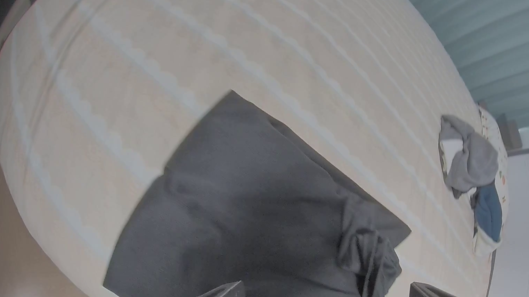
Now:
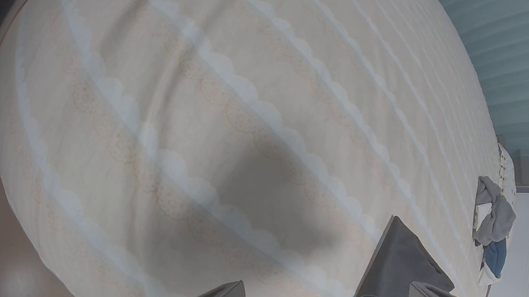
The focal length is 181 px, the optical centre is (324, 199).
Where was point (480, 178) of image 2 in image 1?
[443, 116]
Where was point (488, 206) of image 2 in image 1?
[456, 142]
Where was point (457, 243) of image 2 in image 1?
[409, 176]
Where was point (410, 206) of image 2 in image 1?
[268, 89]
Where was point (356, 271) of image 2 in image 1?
[161, 146]
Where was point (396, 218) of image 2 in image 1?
[229, 92]
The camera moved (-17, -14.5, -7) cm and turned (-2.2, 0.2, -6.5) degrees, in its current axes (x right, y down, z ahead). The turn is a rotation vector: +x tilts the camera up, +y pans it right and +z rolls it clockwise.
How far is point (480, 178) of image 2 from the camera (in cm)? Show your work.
Same point in image 1: (443, 116)
Lens distortion: too large to triangulate
Estimated depth ≈ 50.3 cm
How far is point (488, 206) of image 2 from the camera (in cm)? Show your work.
Same point in image 1: (456, 142)
Lens distortion: too large to triangulate
Estimated depth ≈ 45.7 cm
